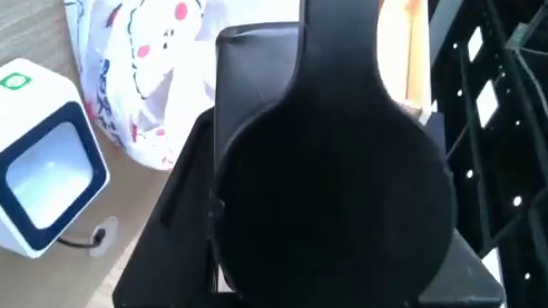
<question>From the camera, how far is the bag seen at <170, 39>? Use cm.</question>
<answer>29.4cm</answer>
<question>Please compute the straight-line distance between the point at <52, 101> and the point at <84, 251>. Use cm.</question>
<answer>27.2cm</answer>
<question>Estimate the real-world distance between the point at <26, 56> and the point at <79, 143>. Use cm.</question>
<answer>7.7cm</answer>
